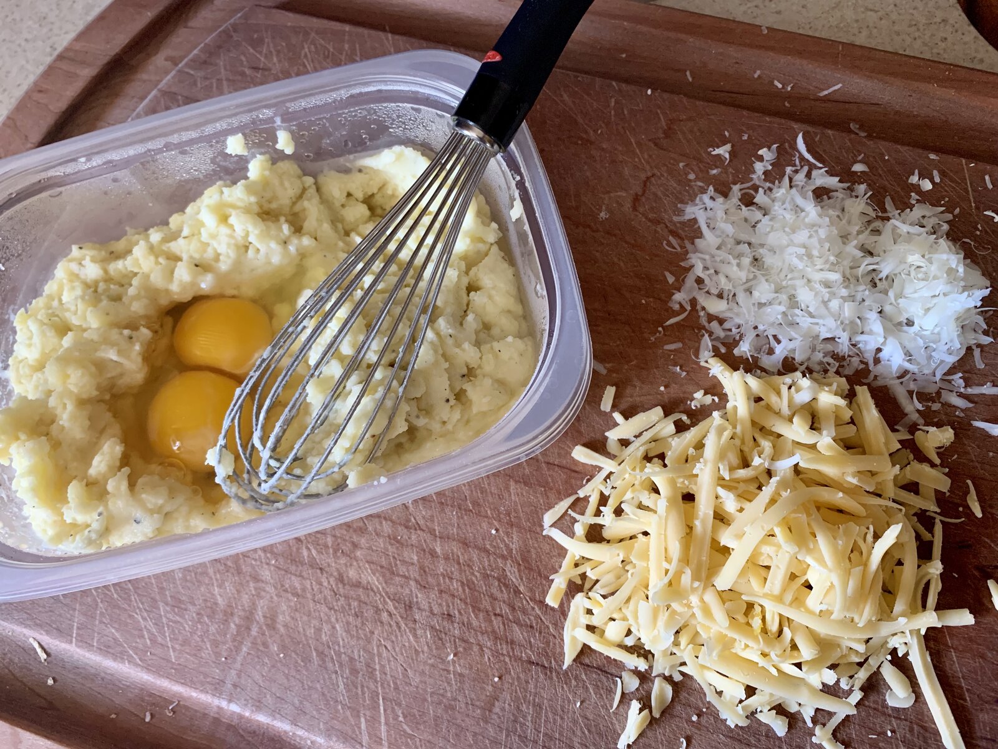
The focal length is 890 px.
Q: what is distance of the egg yolk at pixel <191, 417> to the camera
1: 17.6 cm
2: 32.3 cm
3: 9.6 cm
4: 59.2 cm
A: 2: 32.3 cm
Q: how far away is the pile of white grated cheese at pixel <831, 279> from the camera in this shot
1: 33.0 cm
2: 18.4 cm
3: 10.3 cm
A: 1: 33.0 cm
Q: Determine whether point <22, 563> is located at a distance greater than 17 cm from the camera.
1: Yes
2: No
A: 1: Yes
Q: In this picture, how far from the camera is the metal whisk wire at pixel <345, 303>?
1: 18.2 cm
2: 31.8 cm
3: 10.4 cm
A: 2: 31.8 cm
Q: Could you tell me how far apart the metal whisk wire at pixel <345, 303> and the pile of white grated cheese at pixel <831, 279> really are?
1: 82.1 cm
2: 38.2 cm
3: 176.4 cm
4: 17.8 cm
A: 4: 17.8 cm
